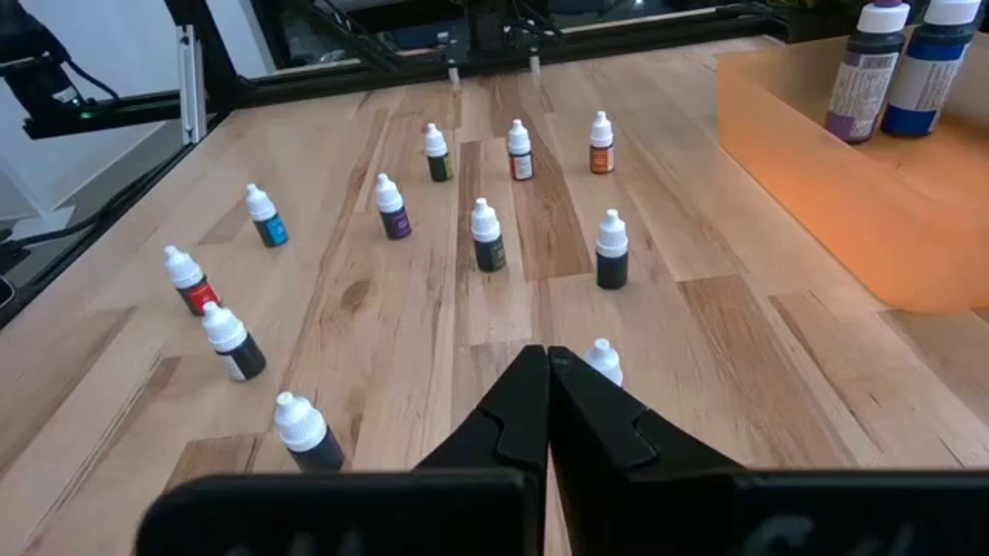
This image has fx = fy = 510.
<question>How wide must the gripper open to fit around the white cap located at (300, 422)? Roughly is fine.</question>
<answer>Around 2 centimeters.</answer>
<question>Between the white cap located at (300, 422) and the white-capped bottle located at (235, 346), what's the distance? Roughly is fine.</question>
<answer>Around 9 centimeters.</answer>
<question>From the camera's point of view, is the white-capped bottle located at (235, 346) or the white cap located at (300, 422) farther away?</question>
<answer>The white-capped bottle.</answer>
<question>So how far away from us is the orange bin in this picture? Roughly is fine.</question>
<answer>Around 24 centimeters.</answer>
